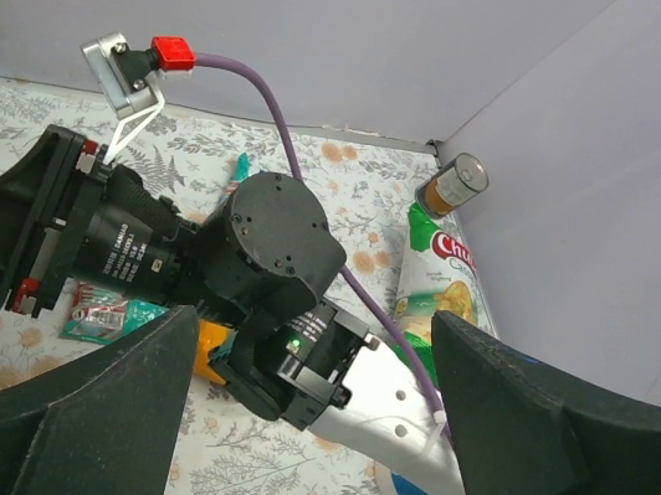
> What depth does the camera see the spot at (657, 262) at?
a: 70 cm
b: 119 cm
a
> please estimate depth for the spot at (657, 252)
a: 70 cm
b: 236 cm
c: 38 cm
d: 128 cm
a
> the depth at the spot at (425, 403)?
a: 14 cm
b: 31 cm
b
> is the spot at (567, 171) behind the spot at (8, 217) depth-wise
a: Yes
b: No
a
